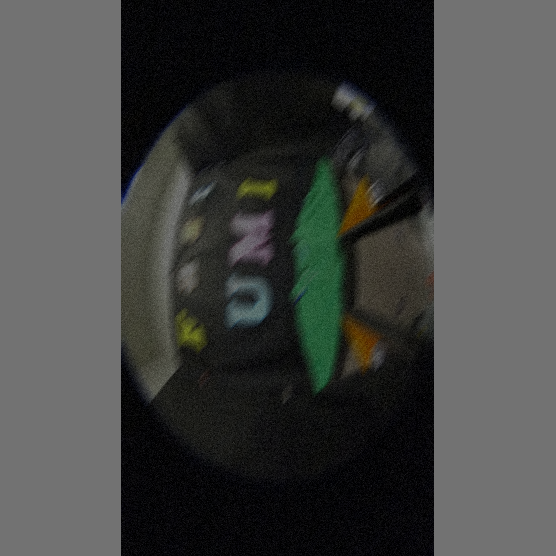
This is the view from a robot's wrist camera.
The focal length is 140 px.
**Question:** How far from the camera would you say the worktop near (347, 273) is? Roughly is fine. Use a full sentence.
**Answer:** From the viewpoint of this photo, the worktop near (347, 273) is 18 centimeters away.

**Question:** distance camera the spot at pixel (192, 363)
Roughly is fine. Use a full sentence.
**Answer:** From the viewpoint of this photo, the spot at pixel (192, 363) is 75 centimeters away.

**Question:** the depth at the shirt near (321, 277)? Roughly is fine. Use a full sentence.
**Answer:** From where the picture was taken, the shirt near (321, 277) is about 24 centimeters away.

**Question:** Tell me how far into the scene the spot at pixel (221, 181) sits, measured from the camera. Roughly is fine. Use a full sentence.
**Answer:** In camera coordinates, the spot at pixel (221, 181) has a depth of 93 centimeters.

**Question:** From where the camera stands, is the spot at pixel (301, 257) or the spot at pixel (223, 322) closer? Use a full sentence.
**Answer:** In this photo, of the spot at pixel (301, 257) and the spot at pixel (223, 322), the one closer to the camera is the spot at pixel (301, 257).

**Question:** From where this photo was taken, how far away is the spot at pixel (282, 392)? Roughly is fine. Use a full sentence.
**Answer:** Along the camera's viewing axis, the spot at pixel (282, 392) is 76 centimeters out.

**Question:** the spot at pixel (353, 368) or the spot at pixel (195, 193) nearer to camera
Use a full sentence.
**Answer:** Out of the spot at pixel (353, 368) and the spot at pixel (195, 193), closest to the camera is the spot at pixel (353, 368).

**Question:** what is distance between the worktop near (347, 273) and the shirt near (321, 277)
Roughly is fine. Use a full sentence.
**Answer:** Going straight from the worktop near (347, 273) to the shirt near (321, 277) covers 7 centimeters.

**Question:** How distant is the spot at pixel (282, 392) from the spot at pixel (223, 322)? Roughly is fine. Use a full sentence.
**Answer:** The spot at pixel (282, 392) lies at a distance from the spot at pixel (223, 322) of about 69 centimeters.

